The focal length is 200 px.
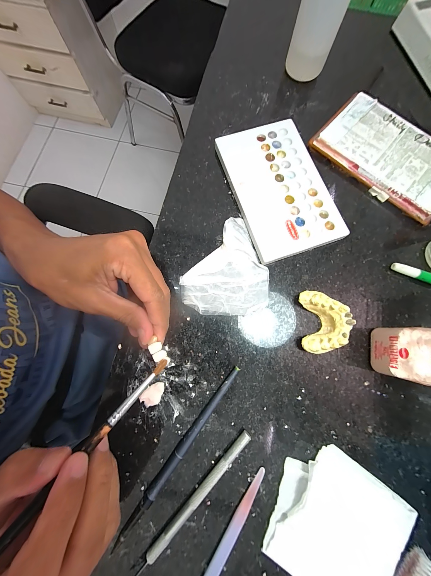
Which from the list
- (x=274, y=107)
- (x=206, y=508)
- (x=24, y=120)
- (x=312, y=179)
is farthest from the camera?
(x=24, y=120)

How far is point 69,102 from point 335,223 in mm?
1546

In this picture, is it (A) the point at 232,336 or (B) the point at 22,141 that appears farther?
(B) the point at 22,141

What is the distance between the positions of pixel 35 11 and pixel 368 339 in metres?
1.440

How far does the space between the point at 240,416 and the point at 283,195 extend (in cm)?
22.1

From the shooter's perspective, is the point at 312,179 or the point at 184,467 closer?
the point at 184,467

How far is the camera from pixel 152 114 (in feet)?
3.375

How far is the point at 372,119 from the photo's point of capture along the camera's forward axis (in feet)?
0.743

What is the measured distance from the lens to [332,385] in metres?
0.185

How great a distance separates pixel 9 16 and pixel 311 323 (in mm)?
1506

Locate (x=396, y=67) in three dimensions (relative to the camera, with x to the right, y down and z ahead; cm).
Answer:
(24.1, -29.3, 26.7)

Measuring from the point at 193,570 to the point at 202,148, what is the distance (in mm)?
393

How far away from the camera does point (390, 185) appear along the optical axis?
21.3cm

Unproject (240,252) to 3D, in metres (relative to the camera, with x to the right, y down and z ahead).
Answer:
(0.026, -0.037, 0.210)

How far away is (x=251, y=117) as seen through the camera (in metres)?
0.247

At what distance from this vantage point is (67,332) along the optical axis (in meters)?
0.278

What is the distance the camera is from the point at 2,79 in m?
1.012

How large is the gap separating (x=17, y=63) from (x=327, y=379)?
66.50 inches

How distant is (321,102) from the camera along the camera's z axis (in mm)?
250

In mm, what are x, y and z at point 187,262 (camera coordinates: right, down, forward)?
(-29, -27, 209)

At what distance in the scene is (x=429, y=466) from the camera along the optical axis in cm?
17.2

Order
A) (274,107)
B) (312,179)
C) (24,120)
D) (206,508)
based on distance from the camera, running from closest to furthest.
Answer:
1. (206,508)
2. (312,179)
3. (274,107)
4. (24,120)

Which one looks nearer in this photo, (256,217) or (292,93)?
(256,217)
